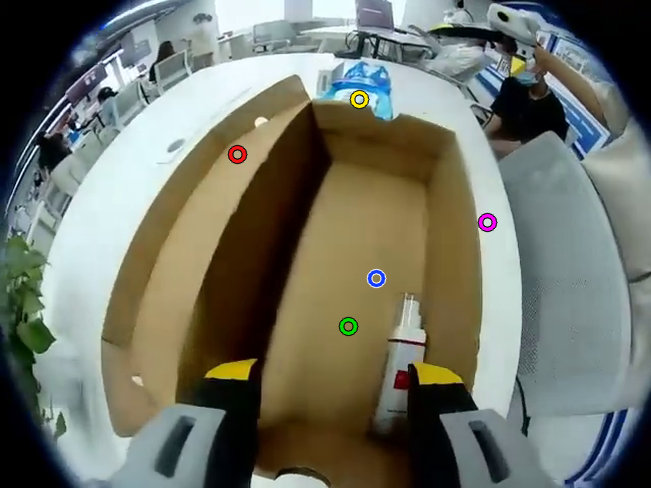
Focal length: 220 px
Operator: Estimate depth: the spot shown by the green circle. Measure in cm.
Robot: 17.6
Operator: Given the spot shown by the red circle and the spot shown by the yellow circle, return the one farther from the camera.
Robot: spot shown by the yellow circle
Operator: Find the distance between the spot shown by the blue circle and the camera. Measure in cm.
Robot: 19.3
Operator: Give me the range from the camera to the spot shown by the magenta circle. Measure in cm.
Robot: 23.2
